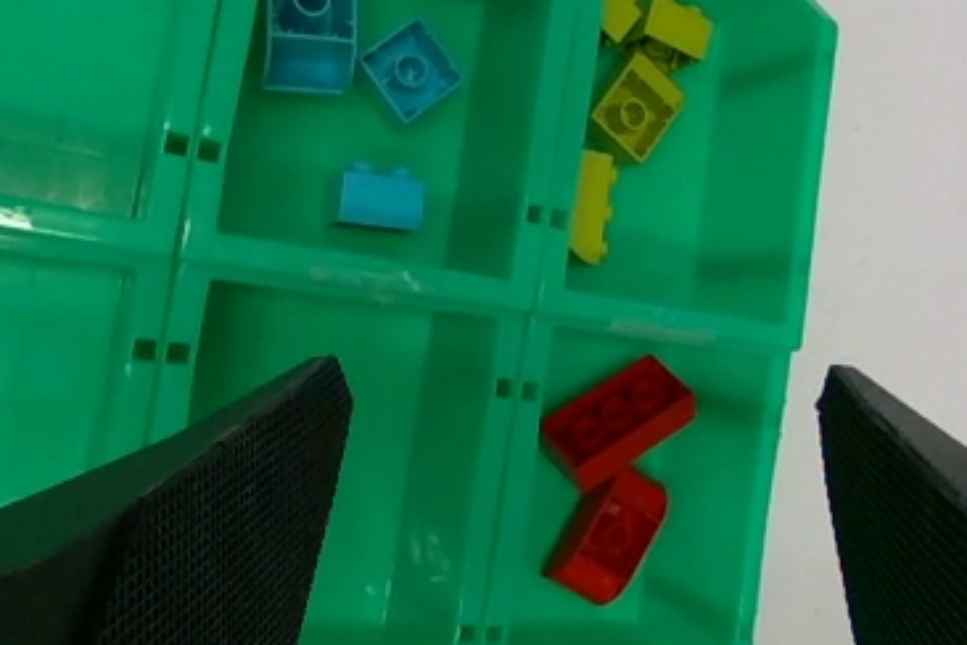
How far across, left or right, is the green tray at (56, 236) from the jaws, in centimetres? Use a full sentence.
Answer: The off-center distance of the green tray at (56, 236) from the gripper centerline is 16.1 cm left.
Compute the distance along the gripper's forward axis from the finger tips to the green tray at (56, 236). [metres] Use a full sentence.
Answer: Looking down the gripper's axis, the fingertips are behind the green tray at (56, 236) by 0.112 m.
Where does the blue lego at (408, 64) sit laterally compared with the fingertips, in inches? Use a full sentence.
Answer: For the fingers to line up with the blue lego at (408, 64), the hand should shift 3.3 in left.
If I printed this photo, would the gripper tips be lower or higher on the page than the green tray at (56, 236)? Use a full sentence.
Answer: The gripper tips are lower in the photo.
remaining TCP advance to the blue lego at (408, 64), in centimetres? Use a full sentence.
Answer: Along the tool axis, the blue lego at (408, 64) sits beyond the tool tip by 24.6 cm.
